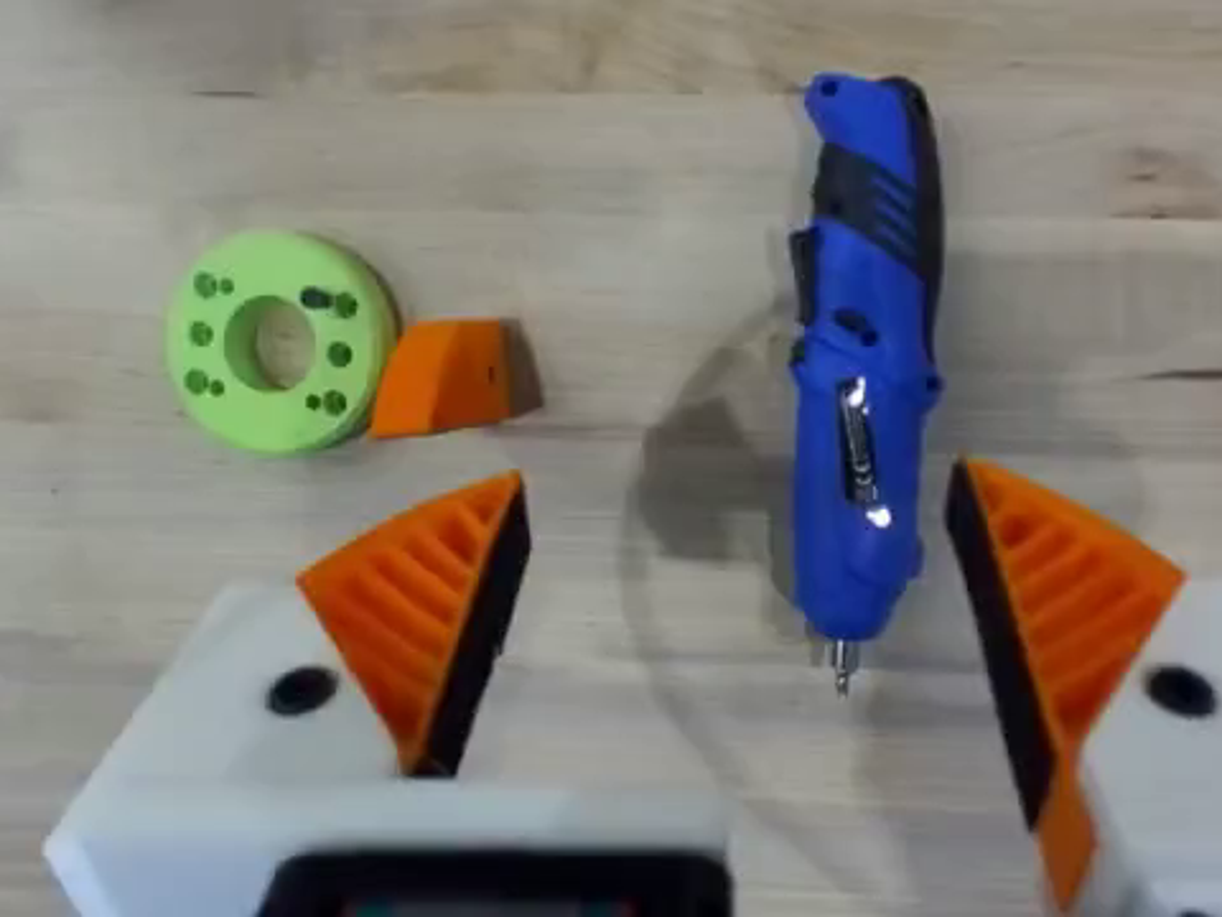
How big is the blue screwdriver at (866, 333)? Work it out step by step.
True size ≈ 19.7 cm
Opposite edges: (866, 80), (866, 638)
Size in pixels = 638 - 80 = 558 px
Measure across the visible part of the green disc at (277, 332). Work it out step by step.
True size ≈ 8.7 cm
Opposite edges: (237, 443), (313, 237)
Size in pixels = sqrt((313 - 237)^2 + (443 - 237)^2) = 220 px
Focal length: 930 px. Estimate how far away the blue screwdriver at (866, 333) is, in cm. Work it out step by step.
Depth = focal length * true size / size in pixels = 930 * 19.7 / 558 = 32.8 cm
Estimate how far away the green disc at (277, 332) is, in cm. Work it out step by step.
Depth = focal length * true size / size in pixels = 930 * 8.7 / 220 = 36.8 cm
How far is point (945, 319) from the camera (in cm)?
36.2
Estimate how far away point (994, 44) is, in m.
0.352
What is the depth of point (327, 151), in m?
0.376
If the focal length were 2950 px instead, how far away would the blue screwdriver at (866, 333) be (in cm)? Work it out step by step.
Depth = focal length * true size / size in pixels = 2950 * 19.7 / 558 = 104.1 cm
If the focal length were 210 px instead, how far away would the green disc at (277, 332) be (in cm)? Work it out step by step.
Depth = focal length * true size / size in pixels = 210 * 8.7 / 220 = 8.3 cm
